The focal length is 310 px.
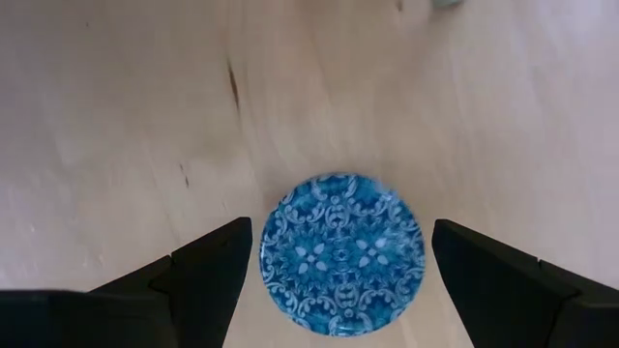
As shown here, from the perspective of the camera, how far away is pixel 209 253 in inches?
2.98

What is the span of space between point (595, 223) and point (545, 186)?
0.097ft

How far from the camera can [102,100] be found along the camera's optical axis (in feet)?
0.511

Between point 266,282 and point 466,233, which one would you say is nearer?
point 466,233

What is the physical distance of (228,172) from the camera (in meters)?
0.154

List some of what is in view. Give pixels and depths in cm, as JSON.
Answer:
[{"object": "wooden table", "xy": [116, 116], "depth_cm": 15.5}, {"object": "blue patterned candle holder", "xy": [340, 253], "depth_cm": 11.5}]

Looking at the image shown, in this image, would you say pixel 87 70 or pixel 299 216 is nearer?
pixel 299 216

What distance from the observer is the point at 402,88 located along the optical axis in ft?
0.493

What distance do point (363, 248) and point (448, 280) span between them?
30mm

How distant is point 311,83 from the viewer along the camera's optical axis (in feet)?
0.498

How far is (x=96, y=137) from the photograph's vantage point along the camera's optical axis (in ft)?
0.512

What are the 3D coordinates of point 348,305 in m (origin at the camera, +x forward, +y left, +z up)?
(0.116, -0.013, -0.048)

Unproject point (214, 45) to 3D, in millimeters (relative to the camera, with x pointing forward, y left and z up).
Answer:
(153, 48, 65)

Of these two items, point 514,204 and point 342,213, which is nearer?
point 342,213

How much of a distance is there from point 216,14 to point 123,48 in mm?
50

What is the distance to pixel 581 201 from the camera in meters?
0.149

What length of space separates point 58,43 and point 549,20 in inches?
9.52

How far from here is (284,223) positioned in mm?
117
